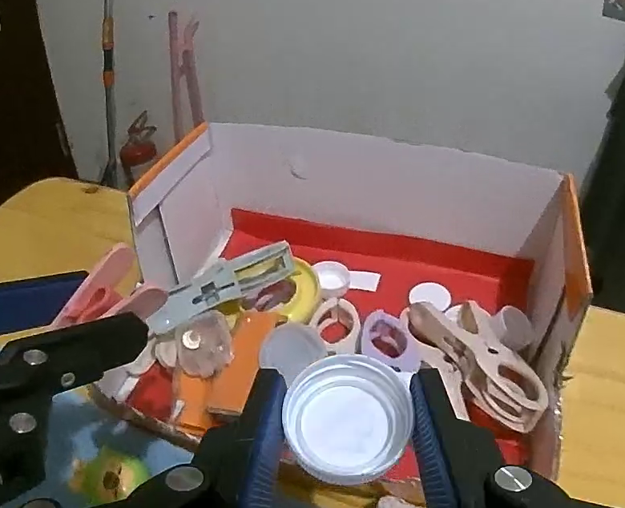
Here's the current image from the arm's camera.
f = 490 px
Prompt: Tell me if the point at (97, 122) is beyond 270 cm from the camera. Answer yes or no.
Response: no

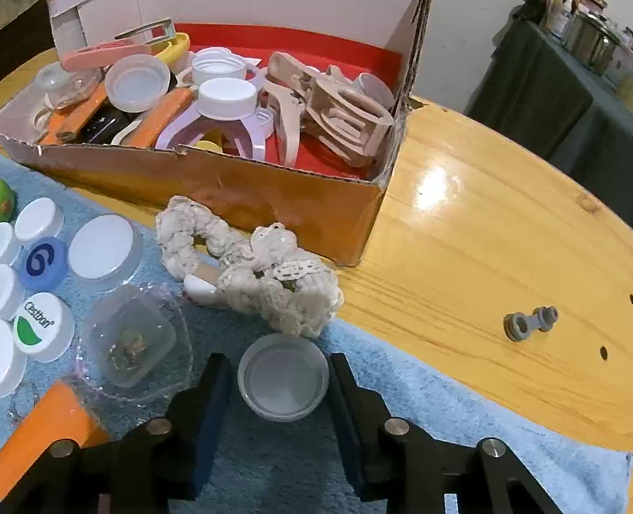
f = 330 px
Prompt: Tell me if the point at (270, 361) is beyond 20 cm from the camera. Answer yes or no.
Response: no

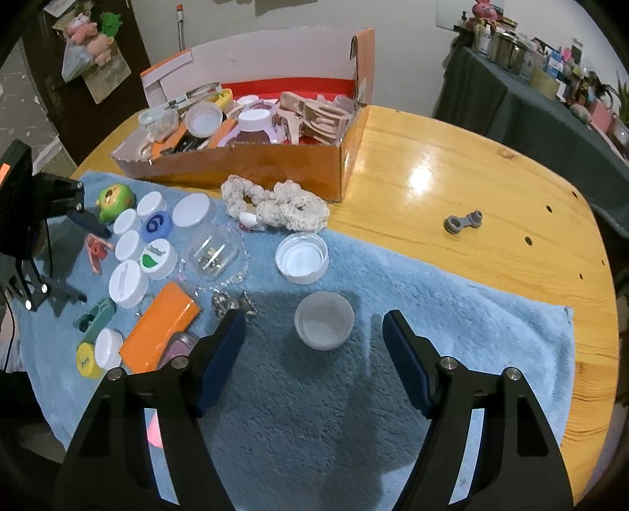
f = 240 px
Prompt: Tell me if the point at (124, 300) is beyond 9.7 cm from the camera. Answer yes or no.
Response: yes

